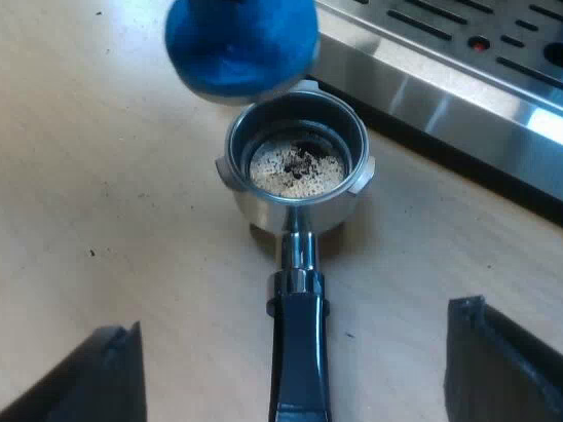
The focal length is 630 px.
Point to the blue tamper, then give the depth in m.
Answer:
[240,36], 0.191 m

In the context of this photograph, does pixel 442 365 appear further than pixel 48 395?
Yes

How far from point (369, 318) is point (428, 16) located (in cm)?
15.6

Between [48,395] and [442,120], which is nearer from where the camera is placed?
[48,395]

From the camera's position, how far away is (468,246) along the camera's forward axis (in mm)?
302

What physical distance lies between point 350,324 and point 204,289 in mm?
69

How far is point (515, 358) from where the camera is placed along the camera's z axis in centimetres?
8.9

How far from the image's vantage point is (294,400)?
0.750 feet

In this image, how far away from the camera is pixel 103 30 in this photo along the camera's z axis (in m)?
0.413

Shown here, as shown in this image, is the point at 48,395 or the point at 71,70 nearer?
the point at 48,395

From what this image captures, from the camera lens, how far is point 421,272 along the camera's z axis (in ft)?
0.966

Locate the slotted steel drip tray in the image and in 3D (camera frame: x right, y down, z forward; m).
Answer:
(458, 51), at (0.085, -0.076, 0.304)

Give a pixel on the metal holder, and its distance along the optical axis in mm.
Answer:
(297,164), 278 mm

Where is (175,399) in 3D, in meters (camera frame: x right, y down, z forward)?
(-0.044, 0.078, 0.260)

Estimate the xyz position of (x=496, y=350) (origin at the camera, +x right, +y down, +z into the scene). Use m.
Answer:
(0.032, 0.021, 0.093)

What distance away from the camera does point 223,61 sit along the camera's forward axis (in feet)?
0.642

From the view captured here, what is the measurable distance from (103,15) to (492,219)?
0.927ft

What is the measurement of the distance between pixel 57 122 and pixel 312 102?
6.53 inches

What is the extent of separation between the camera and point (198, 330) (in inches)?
10.99

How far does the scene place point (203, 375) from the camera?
266 millimetres
